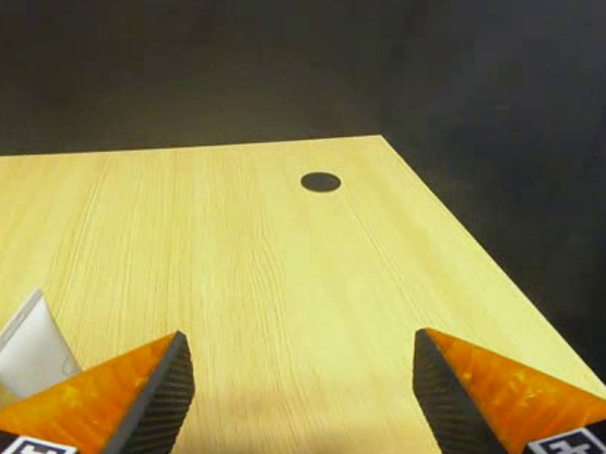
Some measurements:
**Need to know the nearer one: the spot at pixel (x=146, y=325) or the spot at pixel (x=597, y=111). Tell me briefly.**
The spot at pixel (x=146, y=325) is nearer.

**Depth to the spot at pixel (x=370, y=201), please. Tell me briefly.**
It's roughly 56.8 cm from the lens.

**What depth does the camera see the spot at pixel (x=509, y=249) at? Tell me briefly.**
Its depth is about 80.3 cm.

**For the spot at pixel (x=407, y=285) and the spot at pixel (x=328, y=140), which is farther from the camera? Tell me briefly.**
The spot at pixel (x=328, y=140) is further.

